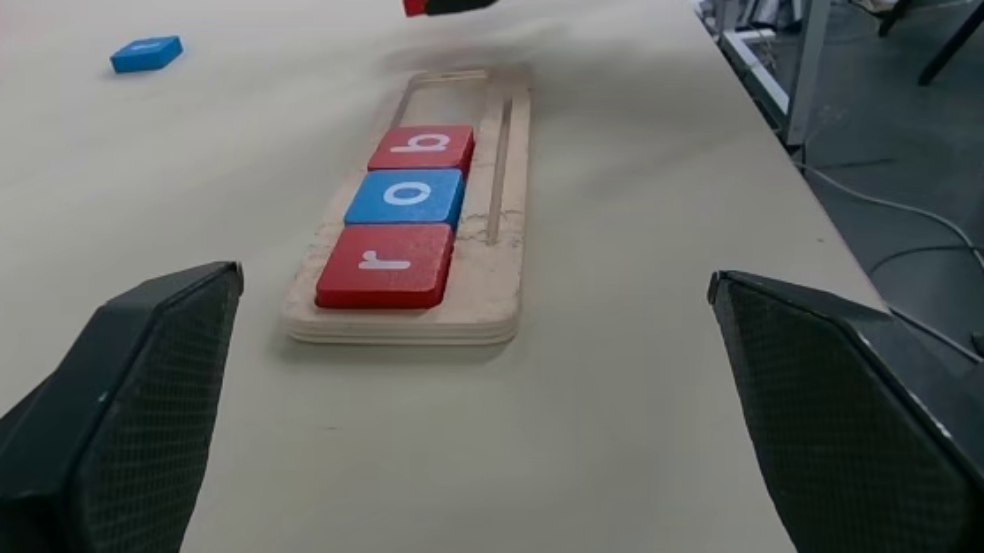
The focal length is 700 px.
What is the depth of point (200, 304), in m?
0.086
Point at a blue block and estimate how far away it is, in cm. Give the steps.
Pixel: (389, 195)
Endpoints: (356, 194), (462, 198)
Size in the image = √((462 − 356)² + (198 − 194)²) = 106 px
Physical size ≈ 3.0 cm
Distance = focal length × physical size ÷ size in the image = 700 × 3.0 ÷ 106 = 19.8 cm
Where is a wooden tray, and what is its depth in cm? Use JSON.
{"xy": [481, 306], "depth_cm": 15.7}
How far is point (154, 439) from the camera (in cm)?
7.0
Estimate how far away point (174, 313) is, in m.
0.077
